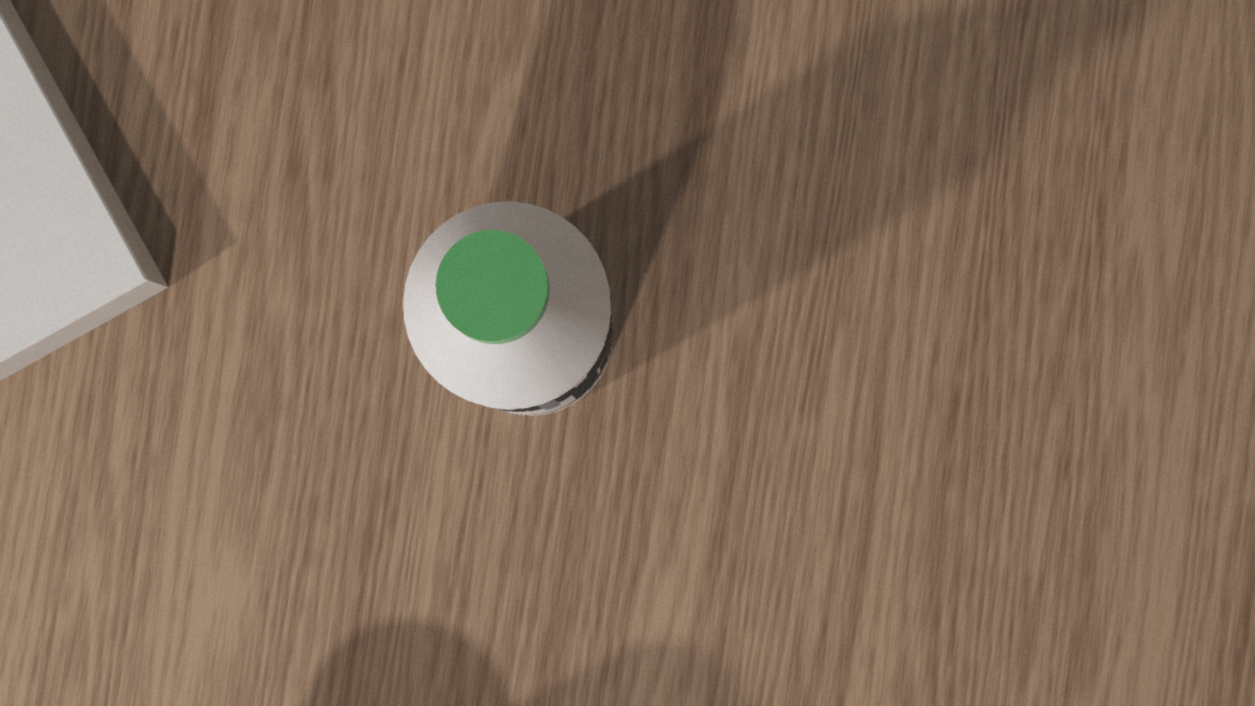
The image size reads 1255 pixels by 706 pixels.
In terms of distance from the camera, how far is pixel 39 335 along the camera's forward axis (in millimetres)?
573

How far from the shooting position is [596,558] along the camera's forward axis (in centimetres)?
59.6

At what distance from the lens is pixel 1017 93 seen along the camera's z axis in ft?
1.99

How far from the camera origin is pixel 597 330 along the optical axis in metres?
0.47

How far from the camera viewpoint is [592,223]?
603 millimetres

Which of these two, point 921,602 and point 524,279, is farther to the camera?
point 921,602

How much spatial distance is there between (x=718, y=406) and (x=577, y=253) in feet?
0.50

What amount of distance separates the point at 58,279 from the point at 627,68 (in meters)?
0.23

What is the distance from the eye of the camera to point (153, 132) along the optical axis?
60.5 cm

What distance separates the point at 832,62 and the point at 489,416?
0.19 metres

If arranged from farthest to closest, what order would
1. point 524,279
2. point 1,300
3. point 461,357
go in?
point 1,300
point 461,357
point 524,279

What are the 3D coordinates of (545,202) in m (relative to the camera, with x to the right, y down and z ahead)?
(-0.032, -0.058, 0.604)

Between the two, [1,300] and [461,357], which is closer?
[461,357]

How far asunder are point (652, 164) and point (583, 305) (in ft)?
0.52

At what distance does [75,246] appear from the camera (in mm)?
575

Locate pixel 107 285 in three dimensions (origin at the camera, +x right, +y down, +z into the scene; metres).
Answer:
(-0.191, -0.025, 0.574)

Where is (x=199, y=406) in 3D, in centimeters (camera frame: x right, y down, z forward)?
(-16.4, 2.0, 59.9)

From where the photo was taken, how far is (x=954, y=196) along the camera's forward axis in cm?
60.4

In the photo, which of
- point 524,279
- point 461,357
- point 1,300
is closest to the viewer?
point 524,279

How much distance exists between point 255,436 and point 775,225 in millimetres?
216

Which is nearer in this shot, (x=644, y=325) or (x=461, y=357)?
(x=461, y=357)

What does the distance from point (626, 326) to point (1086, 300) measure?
0.584 feet

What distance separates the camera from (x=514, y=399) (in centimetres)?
46.8
